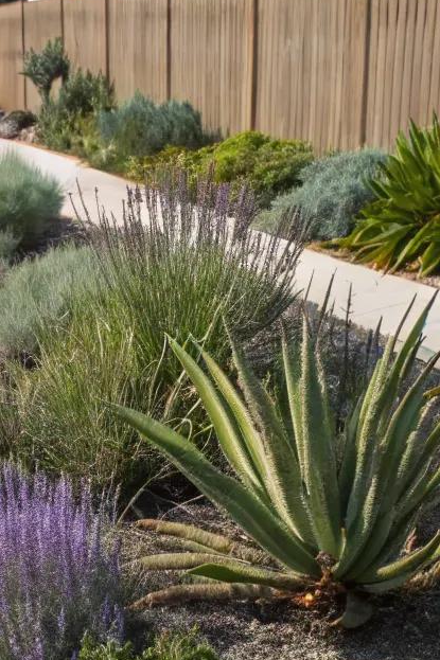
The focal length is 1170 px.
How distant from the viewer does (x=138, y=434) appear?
489cm

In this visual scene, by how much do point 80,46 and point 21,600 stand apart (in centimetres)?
2032

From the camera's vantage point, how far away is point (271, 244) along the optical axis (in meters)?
6.06

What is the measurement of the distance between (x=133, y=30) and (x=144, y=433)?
55.5 ft

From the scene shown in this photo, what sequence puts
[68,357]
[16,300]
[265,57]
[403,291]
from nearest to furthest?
[68,357] < [16,300] < [403,291] < [265,57]

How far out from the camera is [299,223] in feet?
23.8

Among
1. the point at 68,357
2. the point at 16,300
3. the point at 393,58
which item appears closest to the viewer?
the point at 68,357

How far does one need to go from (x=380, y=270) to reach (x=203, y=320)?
4.22m

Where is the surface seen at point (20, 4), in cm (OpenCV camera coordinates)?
(-449, -730, 2617)

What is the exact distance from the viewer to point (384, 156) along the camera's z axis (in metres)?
11.6

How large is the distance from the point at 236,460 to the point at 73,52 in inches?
790

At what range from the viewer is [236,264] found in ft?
19.3

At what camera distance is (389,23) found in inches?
504

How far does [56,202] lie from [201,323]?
240 inches

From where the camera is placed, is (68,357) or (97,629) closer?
(97,629)

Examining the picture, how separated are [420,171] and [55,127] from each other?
12.2 m

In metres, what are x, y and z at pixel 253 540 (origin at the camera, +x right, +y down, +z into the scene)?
(0.12, 0.73, 4.04)

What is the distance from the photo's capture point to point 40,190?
36.5ft

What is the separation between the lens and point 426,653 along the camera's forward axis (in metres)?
3.65

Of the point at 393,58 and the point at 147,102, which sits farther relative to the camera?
the point at 147,102

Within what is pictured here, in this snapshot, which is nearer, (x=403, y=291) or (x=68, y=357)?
(x=68, y=357)

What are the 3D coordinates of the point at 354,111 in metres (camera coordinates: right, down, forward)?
(1.51, -2.47, 13.51)

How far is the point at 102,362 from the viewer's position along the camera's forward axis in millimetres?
5070
